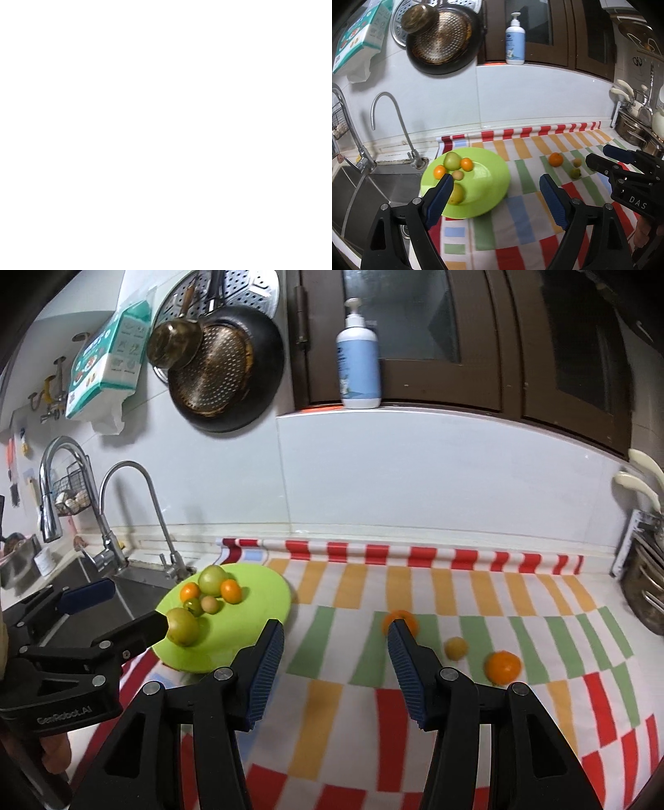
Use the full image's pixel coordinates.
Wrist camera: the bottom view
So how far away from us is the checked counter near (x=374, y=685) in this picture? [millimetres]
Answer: 242 mm.
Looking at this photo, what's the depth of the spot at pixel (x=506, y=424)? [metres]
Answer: 0.280 m.
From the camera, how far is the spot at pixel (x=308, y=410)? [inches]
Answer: 14.4 in.
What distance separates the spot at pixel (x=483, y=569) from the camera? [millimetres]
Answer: 388 mm.
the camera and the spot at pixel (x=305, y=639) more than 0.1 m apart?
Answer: Yep.
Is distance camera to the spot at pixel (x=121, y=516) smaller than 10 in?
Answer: Nope.
